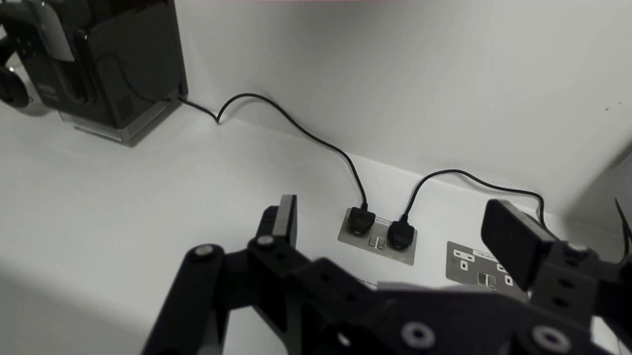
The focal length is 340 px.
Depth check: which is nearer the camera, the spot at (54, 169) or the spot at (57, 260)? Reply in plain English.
The spot at (57, 260) is nearer the lens.
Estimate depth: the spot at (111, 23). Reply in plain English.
It's roughly 56.6 cm from the lens.
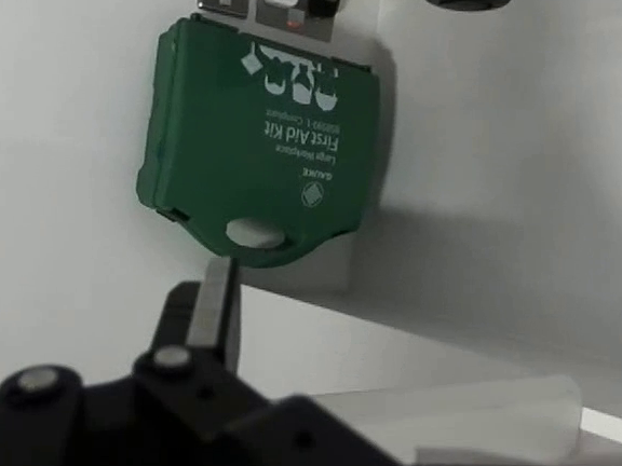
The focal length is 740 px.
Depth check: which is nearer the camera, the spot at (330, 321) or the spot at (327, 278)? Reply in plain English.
The spot at (330, 321) is nearer the lens.
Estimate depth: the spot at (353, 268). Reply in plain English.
It's roughly 123.7 cm from the lens.
